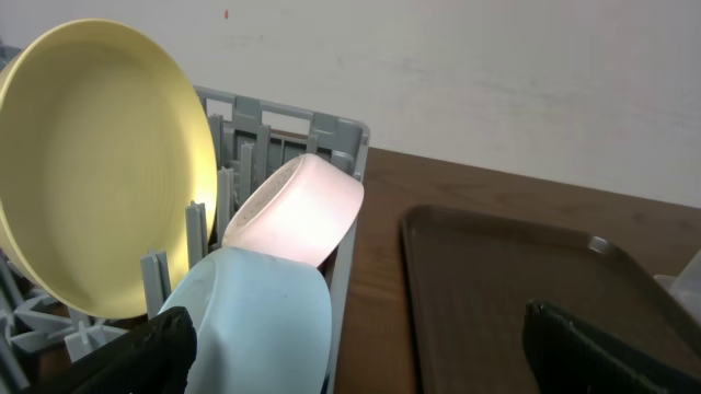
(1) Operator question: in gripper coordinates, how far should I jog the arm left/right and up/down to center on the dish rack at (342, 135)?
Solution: Left: 1.4 cm; down: 5.0 cm.
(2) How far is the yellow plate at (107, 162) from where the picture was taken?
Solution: 23.8 cm.
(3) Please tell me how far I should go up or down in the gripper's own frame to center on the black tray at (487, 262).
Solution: Down: 17.2 cm.
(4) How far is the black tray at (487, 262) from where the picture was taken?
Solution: 40.5 cm.
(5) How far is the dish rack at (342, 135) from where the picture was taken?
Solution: 43.3 cm.
